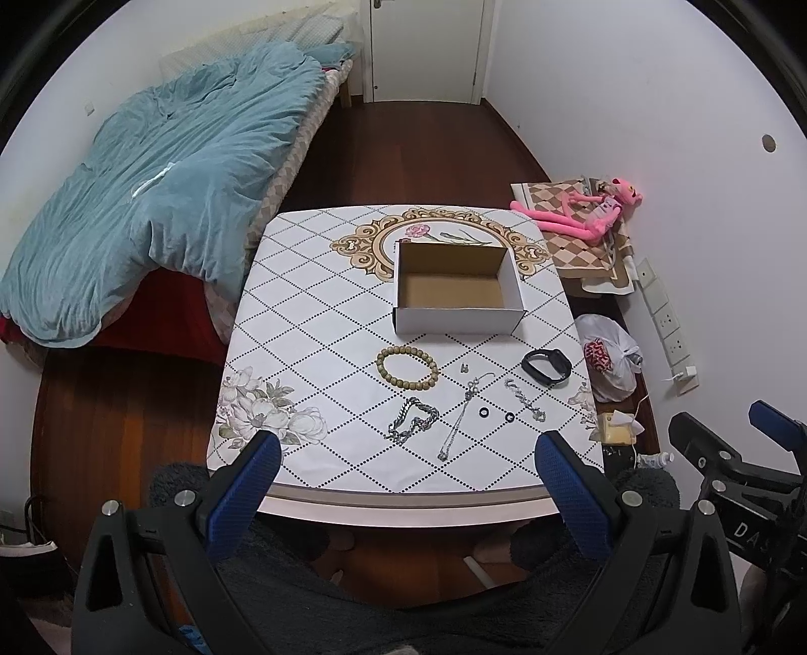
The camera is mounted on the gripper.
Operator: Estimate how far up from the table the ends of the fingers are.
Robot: The drop is 10.6 inches.
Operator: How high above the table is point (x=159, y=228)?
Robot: It's 5.8 inches up.
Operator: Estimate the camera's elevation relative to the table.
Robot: It's 15.8 inches up.
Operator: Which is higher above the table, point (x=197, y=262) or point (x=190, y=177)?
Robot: It's point (x=190, y=177).
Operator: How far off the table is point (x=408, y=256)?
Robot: It's 1.6 inches up.
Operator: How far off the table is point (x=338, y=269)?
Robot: Its height is 0.0 inches.
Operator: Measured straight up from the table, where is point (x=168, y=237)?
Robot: Its height is 5.0 inches.
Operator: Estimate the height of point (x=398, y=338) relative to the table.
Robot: It's 0.0 inches up.
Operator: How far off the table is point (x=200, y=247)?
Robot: Its height is 3.6 inches.
